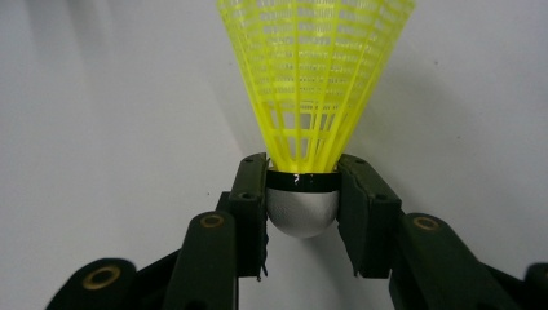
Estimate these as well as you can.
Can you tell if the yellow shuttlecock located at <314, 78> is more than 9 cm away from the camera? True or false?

false

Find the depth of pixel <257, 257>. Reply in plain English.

In this image, the depth of pixel <257, 257> is roughly 7.2 cm.

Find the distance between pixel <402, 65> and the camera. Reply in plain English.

Along the camera's viewing axis, pixel <402, 65> is 13.6 cm out.

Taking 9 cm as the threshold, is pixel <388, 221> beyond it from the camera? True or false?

false

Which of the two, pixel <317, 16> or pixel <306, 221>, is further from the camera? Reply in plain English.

Out of pixel <317, 16> and pixel <306, 221>, the one further from the camera is pixel <306, 221>.

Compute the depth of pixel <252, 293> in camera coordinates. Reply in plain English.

Looking through the camera, pixel <252, 293> is about 12.1 cm away.

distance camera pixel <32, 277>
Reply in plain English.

In this image, the depth of pixel <32, 277> is roughly 14.7 cm.

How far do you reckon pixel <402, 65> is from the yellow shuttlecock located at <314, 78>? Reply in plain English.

Between pixel <402, 65> and the yellow shuttlecock located at <314, 78>, the distance is 8.8 cm.

